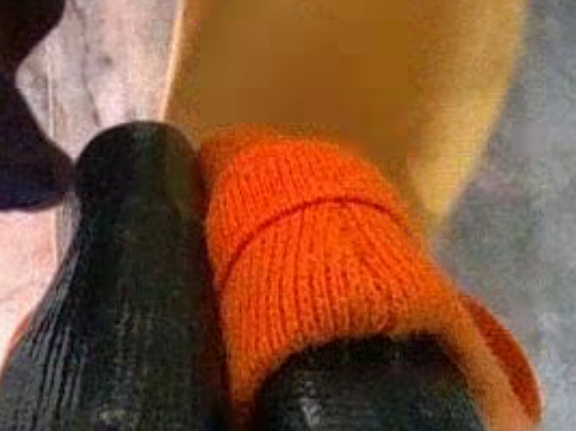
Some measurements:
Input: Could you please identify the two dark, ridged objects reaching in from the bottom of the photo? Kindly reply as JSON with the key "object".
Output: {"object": "gripper fingers"}
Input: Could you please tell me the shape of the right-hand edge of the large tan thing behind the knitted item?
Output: Its right-hand edge is curved.
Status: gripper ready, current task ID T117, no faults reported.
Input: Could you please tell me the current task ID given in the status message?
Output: T117
Input: When you look at this picture and think about how far things are from the camera, which would you say is nearer, the soft orange cloth located at <316, 253> or point <499, 287>?
Output: soft orange cloth located at <316, 253>
Input: Is point <533, 227> more than 0.37 meters from where the picture was taken?
Output: yes
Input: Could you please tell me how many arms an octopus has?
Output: Eight arms
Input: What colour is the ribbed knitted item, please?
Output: Bright orange
Input: quick check: point <290, 313> or point <124, 91> closer to cam?
Output: point <290, 313>
